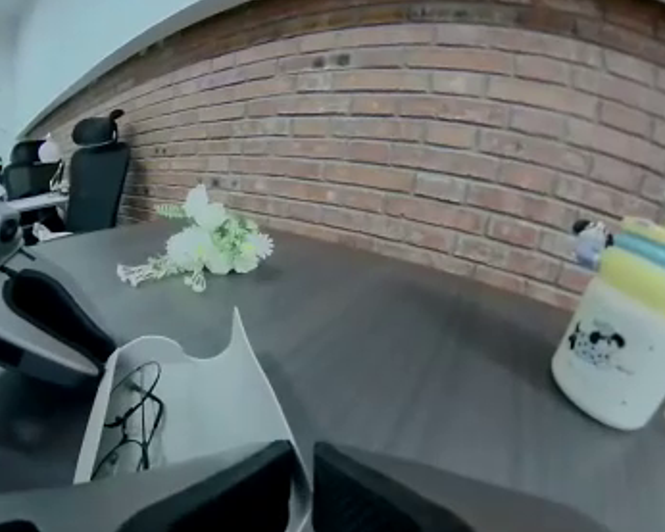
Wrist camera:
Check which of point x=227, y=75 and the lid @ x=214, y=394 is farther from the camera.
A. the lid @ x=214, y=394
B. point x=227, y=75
B.
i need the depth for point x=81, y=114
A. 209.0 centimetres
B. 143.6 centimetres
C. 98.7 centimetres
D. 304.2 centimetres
B.
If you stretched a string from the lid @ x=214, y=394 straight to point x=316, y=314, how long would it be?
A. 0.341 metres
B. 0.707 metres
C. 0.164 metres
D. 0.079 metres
C.
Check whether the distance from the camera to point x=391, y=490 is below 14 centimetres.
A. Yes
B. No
A.
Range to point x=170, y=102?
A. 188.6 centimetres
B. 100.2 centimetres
B.
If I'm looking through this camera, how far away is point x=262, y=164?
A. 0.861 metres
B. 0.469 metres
A.
